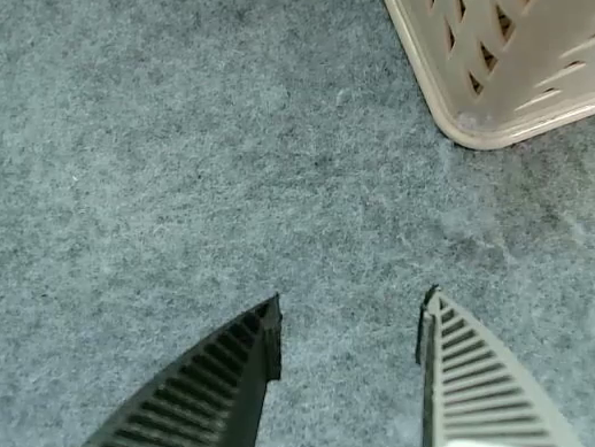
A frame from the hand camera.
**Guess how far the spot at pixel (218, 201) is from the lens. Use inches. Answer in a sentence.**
The estimated depth of the spot at pixel (218, 201) from the camera is 7.1 in.

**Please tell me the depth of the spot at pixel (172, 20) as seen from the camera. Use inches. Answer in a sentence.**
Along the camera's viewing axis, the spot at pixel (172, 20) is 7.8 in out.

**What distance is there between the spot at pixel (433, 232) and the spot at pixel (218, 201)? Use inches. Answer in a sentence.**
The vector from the spot at pixel (433, 232) to the spot at pixel (218, 201) has a length of 2.9 in.

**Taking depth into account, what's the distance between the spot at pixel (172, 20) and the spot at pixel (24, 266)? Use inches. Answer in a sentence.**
The actual distance between the spot at pixel (172, 20) and the spot at pixel (24, 266) is close to 4.1 in.

